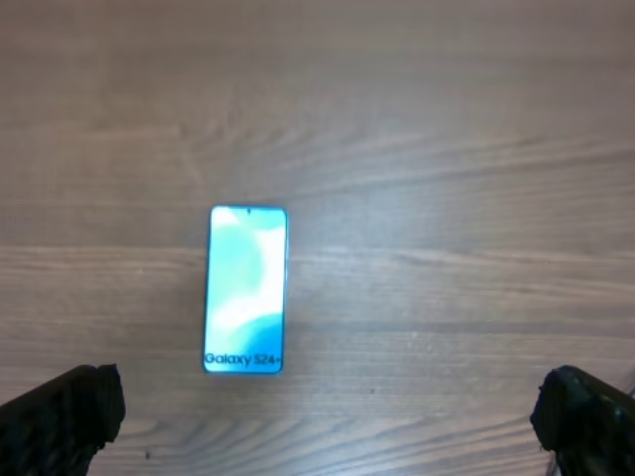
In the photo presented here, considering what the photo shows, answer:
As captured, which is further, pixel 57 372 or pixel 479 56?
pixel 479 56

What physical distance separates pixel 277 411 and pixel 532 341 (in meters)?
0.265

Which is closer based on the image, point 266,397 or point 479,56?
point 266,397

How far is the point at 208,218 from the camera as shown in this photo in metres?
0.418

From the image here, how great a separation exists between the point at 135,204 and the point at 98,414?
1.183 feet

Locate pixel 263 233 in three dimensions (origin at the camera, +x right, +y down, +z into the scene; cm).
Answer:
(-5.1, -0.5, 41.3)

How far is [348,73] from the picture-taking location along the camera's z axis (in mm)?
445

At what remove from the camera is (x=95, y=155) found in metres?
0.415

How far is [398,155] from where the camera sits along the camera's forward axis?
1.449 feet

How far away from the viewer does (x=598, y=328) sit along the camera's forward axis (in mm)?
443

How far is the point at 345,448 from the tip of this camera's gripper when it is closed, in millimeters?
358

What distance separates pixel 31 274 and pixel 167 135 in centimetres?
18.4

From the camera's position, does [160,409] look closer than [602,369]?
Yes

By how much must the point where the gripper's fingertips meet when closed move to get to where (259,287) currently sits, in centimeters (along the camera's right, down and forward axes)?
(-5.3, 1.3, 31.3)

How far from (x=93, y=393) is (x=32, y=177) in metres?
0.408

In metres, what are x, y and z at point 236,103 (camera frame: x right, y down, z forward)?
(-0.082, -0.135, 0.432)

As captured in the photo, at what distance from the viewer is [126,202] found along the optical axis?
1.356 feet

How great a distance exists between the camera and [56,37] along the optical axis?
0.422 metres

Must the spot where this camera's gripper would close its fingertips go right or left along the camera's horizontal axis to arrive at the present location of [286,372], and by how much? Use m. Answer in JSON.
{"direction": "left", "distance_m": 0.028}

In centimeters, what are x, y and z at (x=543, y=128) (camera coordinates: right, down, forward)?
(24.1, -11.7, 45.9)

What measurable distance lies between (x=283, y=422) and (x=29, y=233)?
0.988 feet

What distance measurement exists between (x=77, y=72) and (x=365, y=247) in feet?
1.100

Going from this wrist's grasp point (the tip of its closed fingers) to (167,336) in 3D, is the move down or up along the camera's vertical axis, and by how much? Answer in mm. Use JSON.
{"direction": "down", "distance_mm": 59}

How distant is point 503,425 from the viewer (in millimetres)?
425

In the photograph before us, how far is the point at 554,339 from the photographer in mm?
438
